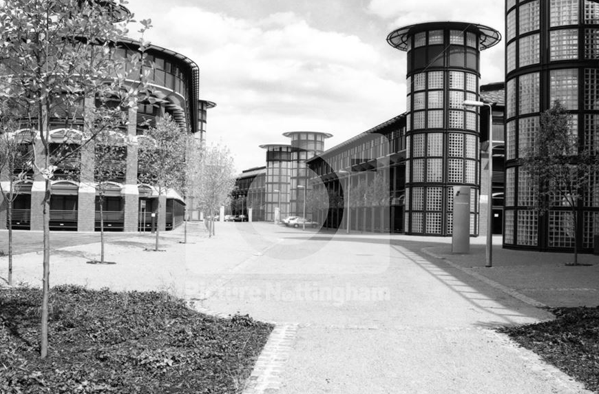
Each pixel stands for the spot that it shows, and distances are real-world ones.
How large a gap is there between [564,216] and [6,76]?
24.7 meters

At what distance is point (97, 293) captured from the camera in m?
9.66

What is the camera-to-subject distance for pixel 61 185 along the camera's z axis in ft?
123

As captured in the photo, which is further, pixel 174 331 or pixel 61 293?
pixel 61 293

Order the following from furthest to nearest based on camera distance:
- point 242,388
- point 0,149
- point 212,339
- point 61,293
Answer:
point 0,149, point 61,293, point 212,339, point 242,388

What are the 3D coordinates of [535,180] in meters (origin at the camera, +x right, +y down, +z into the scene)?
(8.61, -0.59, 19.26)

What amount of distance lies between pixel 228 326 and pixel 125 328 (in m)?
1.42

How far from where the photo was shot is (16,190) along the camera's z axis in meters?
14.5

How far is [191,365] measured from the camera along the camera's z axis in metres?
5.50

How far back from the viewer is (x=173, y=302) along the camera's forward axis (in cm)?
888

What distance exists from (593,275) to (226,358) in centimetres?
1345

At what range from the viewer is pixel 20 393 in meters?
4.41

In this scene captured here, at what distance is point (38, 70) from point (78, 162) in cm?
1220

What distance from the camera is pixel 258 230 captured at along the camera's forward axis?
179ft

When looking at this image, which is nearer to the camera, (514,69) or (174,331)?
(174,331)

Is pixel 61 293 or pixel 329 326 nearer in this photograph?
pixel 329 326

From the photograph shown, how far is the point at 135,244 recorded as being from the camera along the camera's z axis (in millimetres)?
25362

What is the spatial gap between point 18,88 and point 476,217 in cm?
4463

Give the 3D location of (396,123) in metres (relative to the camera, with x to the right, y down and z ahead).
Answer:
(10.09, -7.59, 54.43)

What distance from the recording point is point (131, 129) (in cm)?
3696

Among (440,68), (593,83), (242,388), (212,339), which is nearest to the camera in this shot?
(242,388)

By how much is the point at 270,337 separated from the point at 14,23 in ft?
15.8

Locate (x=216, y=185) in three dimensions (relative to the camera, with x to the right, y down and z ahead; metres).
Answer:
(-5.80, -0.79, 36.31)
